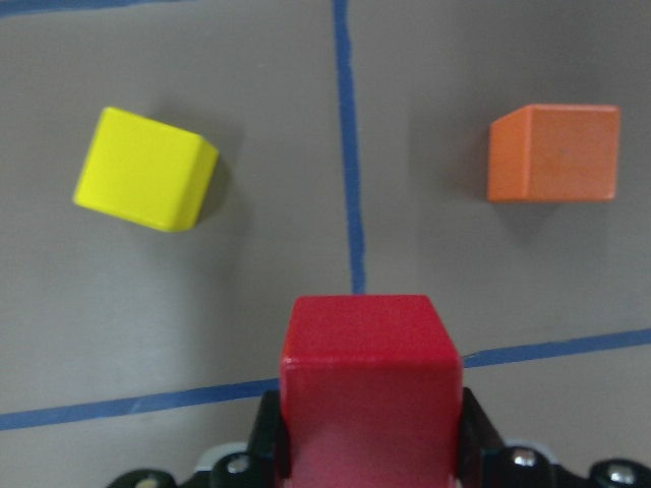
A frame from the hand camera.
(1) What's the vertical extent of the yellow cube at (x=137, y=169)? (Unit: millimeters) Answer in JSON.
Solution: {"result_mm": 40}
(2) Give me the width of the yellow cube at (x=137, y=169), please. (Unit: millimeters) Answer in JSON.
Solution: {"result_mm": 58}
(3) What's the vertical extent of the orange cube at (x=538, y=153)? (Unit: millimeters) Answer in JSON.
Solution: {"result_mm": 51}
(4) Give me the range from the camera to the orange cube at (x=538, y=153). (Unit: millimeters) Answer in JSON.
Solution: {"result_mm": 223}
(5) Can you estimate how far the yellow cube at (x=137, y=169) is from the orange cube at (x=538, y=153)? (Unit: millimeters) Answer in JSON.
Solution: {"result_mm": 189}
